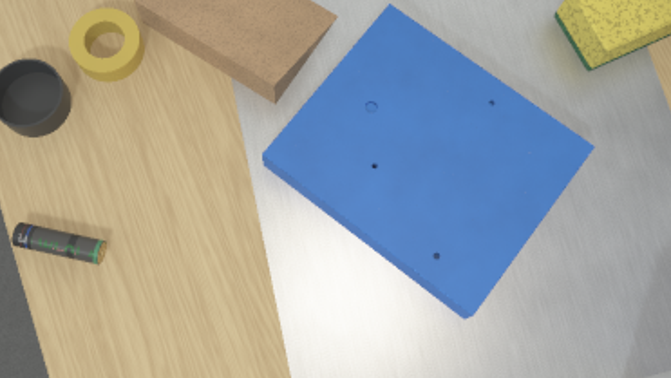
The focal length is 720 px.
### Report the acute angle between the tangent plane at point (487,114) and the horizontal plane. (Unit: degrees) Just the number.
1

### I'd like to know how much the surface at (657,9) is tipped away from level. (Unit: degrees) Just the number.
0

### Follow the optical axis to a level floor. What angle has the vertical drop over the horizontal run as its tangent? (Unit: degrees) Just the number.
75

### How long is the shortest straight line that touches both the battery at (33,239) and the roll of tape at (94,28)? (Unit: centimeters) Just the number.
12

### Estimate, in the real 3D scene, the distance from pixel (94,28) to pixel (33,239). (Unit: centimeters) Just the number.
17

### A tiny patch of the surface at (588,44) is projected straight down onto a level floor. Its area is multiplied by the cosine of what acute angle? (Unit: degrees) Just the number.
90

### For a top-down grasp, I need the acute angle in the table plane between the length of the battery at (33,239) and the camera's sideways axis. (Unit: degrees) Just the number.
12

